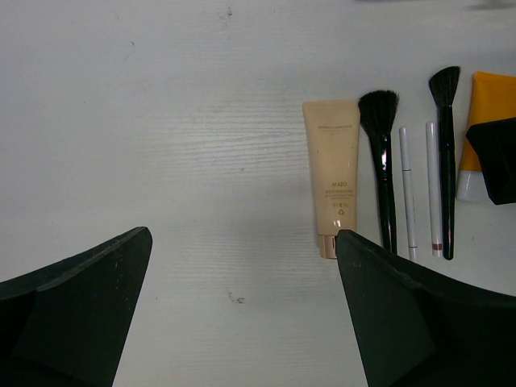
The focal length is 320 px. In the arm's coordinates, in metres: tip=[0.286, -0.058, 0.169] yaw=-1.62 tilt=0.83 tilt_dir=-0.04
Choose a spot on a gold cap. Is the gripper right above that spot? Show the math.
Gold cap: at (326, 241)
Where the gripper would land: (251, 208)
Offset right in the image ≈ 0.067 m
Offset up in the image ≈ -0.027 m
Image right, in the arm's axes = (cos(yaw), sin(yaw)) = (cos(-1.62), sin(-1.62)) = (-0.049, -0.999)
Image up, in the arm's axes = (-sin(yaw), cos(yaw)) = (0.999, -0.049)
Move = offset right × image right + offset up × image up = 0.067 × (-0.049, -0.999) + (-0.027) × (0.999, -0.049) = (-0.030, -0.066) m
Target = tip + move = (0.286, -0.058) + (-0.030, -0.066) = (0.256, -0.124) m
Length of the move = √((-0.030)² + (-0.066)²) = 0.072 m
Lined up (within 0.02 m)? 0.072 ≥ 0.02, so no
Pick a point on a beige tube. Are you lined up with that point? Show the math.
Beige tube: at (332, 121)
Where the gripper would land: (251, 208)
Offset right in the image ≈ 0.074 m
Offset up in the image ≈ 0.081 m
Image right, in the arm's axes = (cos(yaw), sin(yaw)) = (cos(-1.62), sin(-1.62)) = (-0.049, -0.999)
Image up, in the arm's axes = (-sin(yaw), cos(yaw)) = (0.999, -0.049)
Move = offset right × image right + offset up × image up = 0.074 × (-0.049, -0.999) + 0.081 × (0.999, -0.049) = (0.077, -0.078) m
Target = tip + move = (0.286, -0.058) + (0.077, -0.078) = (0.363, -0.136) m
Length of the move = √(0.077² + (-0.078)²) = 0.110 m
Lined up (within 0.02 m)? 0.110 ≥ 0.02, so no
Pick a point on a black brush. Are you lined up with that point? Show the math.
Black brush: at (376, 105)
Where the gripper would land: (251, 208)
Offset right in the image ≈ 0.112 m
Offset up in the image ≈ 0.095 m
Image right, in the arm's axes = (cos(yaw), sin(yaw)) = (cos(-1.62), sin(-1.62)) = (-0.049, -0.999)
Image up, in the arm's axes = (-sin(yaw), cos(yaw)) = (0.999, -0.049)
Move = offset right × image right + offset up × image up = 0.112 × (-0.049, -0.999) + 0.095 × (0.999, -0.049) = (0.089, -0.117) m
Target = tip + move = (0.286, -0.058) + (0.089, -0.117) = (0.375, -0.175) m
Length of the move = √(0.089² + (-0.117)²) = 0.147 m
Lined up (within 0.02 m)? 0.147 ≥ 0.02, so no
